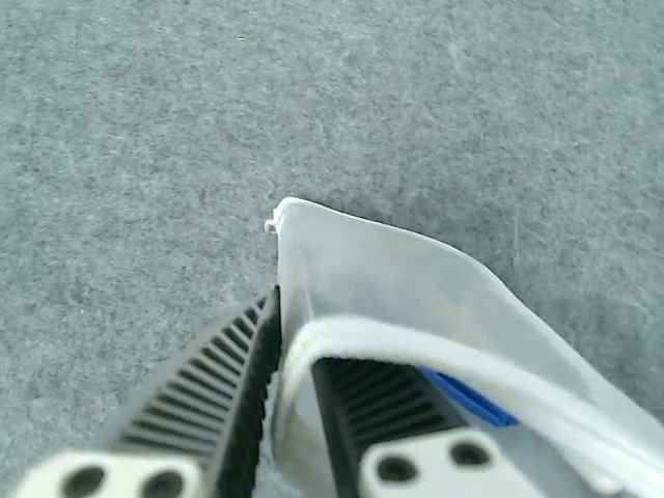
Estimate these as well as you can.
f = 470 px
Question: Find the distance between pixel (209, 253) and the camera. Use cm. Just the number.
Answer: 27.8

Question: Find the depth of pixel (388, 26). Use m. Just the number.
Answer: 0.315

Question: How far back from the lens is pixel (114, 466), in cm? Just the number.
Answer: 7.0

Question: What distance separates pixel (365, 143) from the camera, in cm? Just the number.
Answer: 29.8

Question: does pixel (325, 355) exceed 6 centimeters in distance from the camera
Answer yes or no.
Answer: yes

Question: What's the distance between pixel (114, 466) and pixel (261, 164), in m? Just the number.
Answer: 0.236

